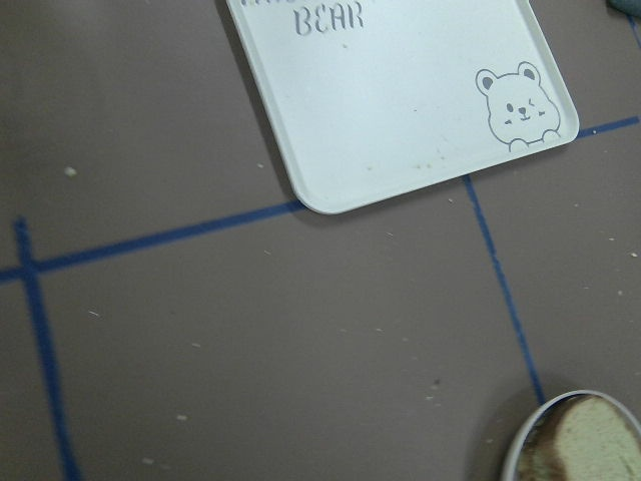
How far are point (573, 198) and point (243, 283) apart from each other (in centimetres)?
40.4

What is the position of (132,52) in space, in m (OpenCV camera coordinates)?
(-0.162, -0.164, 0.400)

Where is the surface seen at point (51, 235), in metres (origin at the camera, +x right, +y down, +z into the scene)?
(-0.199, -0.005, 0.344)

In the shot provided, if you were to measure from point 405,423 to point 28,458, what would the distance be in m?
0.287

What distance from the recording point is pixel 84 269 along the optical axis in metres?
0.347

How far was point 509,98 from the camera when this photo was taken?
21.33 inches

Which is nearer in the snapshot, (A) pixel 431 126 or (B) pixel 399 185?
(B) pixel 399 185

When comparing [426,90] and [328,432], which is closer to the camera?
[328,432]

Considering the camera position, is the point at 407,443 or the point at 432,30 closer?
the point at 407,443

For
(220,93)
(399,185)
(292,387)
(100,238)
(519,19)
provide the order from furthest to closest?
(519,19), (399,185), (220,93), (292,387), (100,238)

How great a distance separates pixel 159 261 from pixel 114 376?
90mm

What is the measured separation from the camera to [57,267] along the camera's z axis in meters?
0.340

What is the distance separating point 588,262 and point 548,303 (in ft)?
0.277

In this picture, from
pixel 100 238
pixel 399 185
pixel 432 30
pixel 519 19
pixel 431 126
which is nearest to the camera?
pixel 100 238

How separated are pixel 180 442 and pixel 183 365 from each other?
5.5 centimetres

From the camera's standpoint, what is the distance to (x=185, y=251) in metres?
0.376

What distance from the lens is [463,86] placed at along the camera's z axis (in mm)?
521

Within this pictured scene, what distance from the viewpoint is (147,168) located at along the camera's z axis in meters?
0.380

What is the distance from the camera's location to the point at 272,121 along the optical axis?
16.84 inches

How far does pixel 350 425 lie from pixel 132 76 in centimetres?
34.7

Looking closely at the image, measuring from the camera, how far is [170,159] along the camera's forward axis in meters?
0.389

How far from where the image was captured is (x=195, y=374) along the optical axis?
357 mm

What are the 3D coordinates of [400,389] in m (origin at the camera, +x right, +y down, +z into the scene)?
(0.070, 0.130, 0.414)
